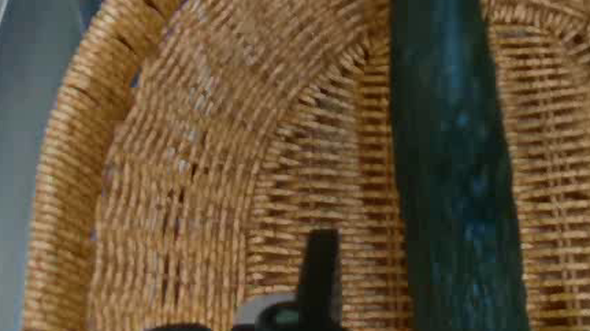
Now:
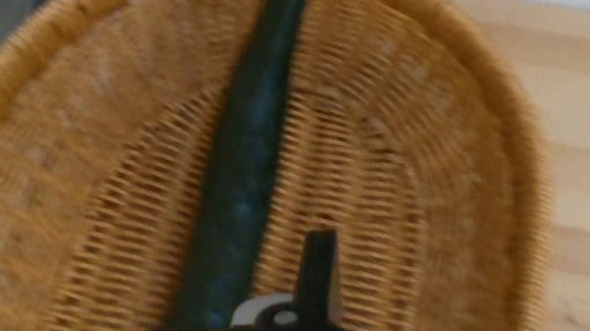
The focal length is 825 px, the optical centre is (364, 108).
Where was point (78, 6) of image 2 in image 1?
[144, 0]
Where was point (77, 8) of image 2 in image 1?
[143, 5]
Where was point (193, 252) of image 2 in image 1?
[422, 312]
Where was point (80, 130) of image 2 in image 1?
[199, 169]
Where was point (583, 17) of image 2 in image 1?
out of view
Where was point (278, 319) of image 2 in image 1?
on the gripper
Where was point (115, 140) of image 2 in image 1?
[248, 166]
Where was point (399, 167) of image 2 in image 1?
out of view
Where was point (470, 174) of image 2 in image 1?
out of view
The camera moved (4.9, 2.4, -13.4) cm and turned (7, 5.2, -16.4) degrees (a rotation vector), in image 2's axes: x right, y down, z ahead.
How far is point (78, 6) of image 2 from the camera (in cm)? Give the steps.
Match in image 1: (144, 0)
Lens distortion: small
Without the rotation = (144, 0) rotated by (-7, -5.2, 16.4) degrees = (92, 29)
Disparity in y = 29 − 6 = 23 px
Pixels from centre = 29 − 108 = -79 px
Depth = (focal length × move down − pixels from centre × move ahead) / disparity = (825 × 2.4 − (-79) × (-13.4)) / 23 = (1980 − 1058.6) / 23 = 921.4 / 23 = 40.1 cm
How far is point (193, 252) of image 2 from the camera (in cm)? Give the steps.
Match in image 1: (422, 312)
Lens distortion: small
Without the rotation = (422, 312) rotated by (-7, -5.2, 16.4) degrees = (272, 419)
Disparity in y = 419 − 252 = 167 px
Pixels from centre = 419 − 108 = 311 px
Depth = (focal length × move down − pixels from centre × move ahead) / disparity = (825 × 2.4 − 311 × (-13.4)) / 167 = (1980 − (-4167.4)) / 167 = 6147.4 / 167 = 36.8 cm
